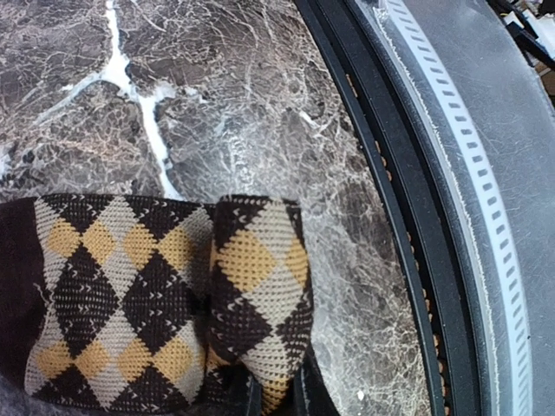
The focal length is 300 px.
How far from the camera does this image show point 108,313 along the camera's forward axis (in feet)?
0.269

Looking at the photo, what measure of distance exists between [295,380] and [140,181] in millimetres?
87

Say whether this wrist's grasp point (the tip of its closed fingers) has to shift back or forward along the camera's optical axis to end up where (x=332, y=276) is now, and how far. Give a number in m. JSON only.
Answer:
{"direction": "forward", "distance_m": 0.030}

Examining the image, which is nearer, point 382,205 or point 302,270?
point 302,270

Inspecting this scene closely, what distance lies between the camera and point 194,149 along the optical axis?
0.117 meters

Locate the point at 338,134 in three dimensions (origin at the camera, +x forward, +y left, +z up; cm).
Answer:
(14.3, -3.4, 3.7)

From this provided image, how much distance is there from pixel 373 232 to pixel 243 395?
9.6 cm

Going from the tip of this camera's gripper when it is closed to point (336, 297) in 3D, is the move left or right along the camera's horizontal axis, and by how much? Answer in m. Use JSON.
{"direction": "right", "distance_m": 0.025}

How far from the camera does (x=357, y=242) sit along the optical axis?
131 millimetres

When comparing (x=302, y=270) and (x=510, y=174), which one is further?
(x=510, y=174)

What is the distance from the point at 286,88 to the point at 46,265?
0.130 m

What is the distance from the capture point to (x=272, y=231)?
7.8 cm

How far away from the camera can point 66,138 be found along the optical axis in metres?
0.099

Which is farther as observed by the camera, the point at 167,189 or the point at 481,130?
the point at 481,130

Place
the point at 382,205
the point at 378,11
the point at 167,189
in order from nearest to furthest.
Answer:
the point at 167,189 → the point at 382,205 → the point at 378,11

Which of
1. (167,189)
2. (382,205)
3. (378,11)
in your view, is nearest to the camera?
(167,189)

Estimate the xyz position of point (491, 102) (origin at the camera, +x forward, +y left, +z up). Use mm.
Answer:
(218, -211, 102)

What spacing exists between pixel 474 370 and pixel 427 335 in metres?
0.060

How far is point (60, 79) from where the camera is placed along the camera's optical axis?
0.339 ft

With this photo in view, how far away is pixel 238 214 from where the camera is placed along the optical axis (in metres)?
0.077

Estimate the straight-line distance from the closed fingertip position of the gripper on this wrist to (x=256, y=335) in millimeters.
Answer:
29

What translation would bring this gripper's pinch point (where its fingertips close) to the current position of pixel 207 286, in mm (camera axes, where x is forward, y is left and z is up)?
(4, 23, 28)

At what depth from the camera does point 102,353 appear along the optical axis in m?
0.076

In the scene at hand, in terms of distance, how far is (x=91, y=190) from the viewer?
3.90 inches

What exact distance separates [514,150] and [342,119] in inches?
8.03

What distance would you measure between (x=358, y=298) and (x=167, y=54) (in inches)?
5.66

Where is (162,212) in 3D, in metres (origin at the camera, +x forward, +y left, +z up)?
(0.099, 0.037, -0.001)
